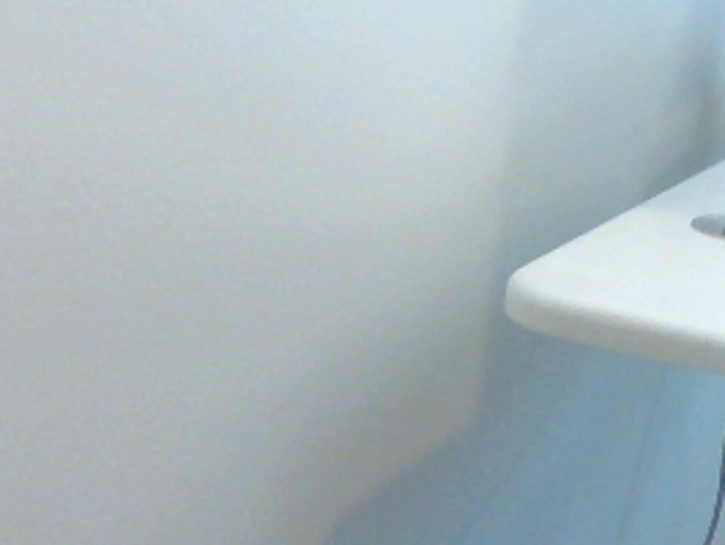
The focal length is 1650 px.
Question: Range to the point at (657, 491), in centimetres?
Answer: I'd say 158.7 centimetres.

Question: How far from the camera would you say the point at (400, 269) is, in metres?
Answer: Its depth is about 0.975 metres.

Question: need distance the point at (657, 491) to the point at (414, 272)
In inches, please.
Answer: Estimated: 26.9 inches.

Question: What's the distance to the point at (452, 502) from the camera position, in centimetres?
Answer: The point at (452, 502) sits about 111.9 centimetres away.

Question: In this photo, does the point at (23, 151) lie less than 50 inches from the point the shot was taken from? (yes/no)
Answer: yes

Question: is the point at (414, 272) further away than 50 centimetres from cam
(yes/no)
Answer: yes

